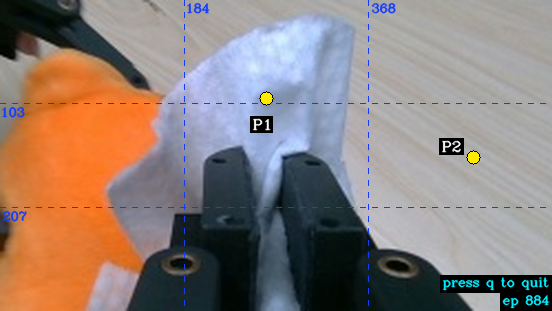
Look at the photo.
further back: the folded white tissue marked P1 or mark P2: Mark P2
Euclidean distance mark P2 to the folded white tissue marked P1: 18.8 cm
